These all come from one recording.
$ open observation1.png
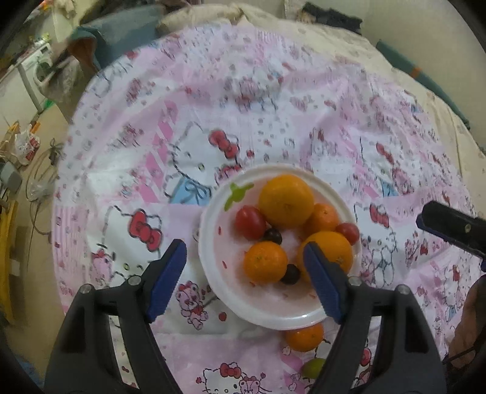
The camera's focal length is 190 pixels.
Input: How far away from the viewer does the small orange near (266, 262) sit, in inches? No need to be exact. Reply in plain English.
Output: The photo places the small orange near (266, 262) at a depth of 7 inches.
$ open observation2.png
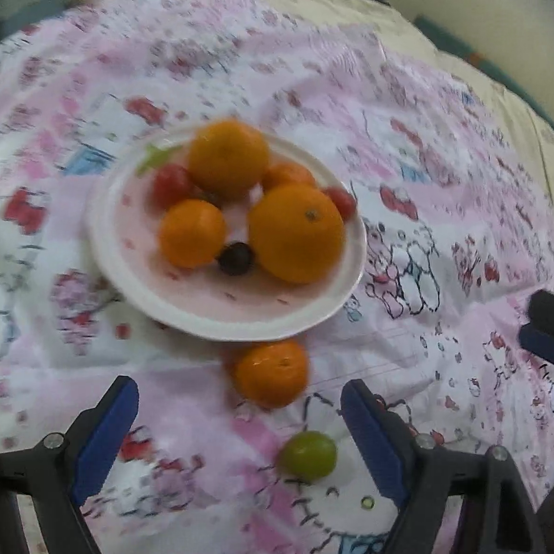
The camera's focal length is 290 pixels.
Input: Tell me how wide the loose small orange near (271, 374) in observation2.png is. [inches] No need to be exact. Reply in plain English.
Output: The width across the loose small orange near (271, 374) in observation2.png works out to 2 inches.
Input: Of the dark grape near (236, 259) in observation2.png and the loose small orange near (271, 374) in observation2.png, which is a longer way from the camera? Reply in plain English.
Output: When the dark grape near (236, 259) in observation2.png and the loose small orange near (271, 374) in observation2.png are compared by camera distance, the farther is the dark grape.
